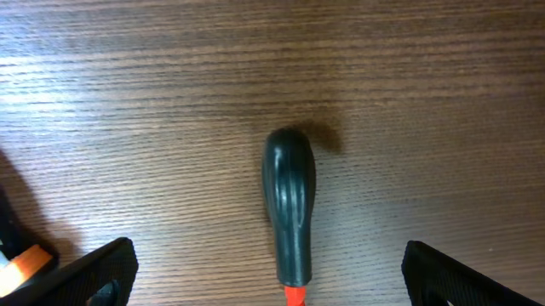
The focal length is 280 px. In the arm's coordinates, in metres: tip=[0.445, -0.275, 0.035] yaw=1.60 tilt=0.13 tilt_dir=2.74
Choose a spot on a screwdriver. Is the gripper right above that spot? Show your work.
Screwdriver: at (288, 170)
Going straight down, the gripper lands at: (266, 212)
Offset right in the image ≈ 0.010 m
Offset up in the image ≈ 0.021 m
Image right, in the arm's axes = (cos(yaw), sin(yaw)) = (cos(1.60), sin(1.60)) = (-0.029, 1.000)
Image up, in the arm's axes = (-sin(yaw), cos(yaw)) = (-1.000, -0.029)
Move = offset right · image right + offset up · image up = 0.010 · (-0.029, 1.000) + 0.021 · (-1.000, -0.029) = (-0.021, 0.009) m
New position = tip + move = (0.445, -0.275) + (-0.021, 0.009) = (0.424, -0.266) m
Distance to move = √((-0.021)² + 0.009²) = 0.023 m
Lined up (within 0.02 m)? 0.023 ≥ 0.02, so no
